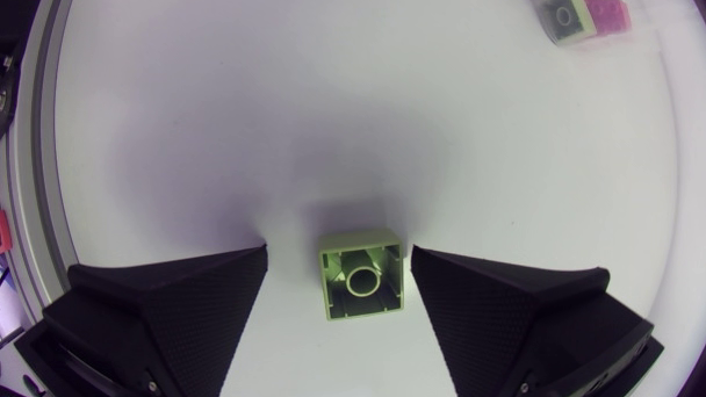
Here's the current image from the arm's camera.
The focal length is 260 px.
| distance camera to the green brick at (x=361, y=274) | 10.8 cm. |
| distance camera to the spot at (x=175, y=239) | 10.6 cm. |
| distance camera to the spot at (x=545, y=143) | 12.8 cm. |
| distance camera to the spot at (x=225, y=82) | 10.0 cm. |
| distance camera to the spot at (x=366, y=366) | 13.3 cm. |
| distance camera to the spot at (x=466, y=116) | 11.8 cm. |
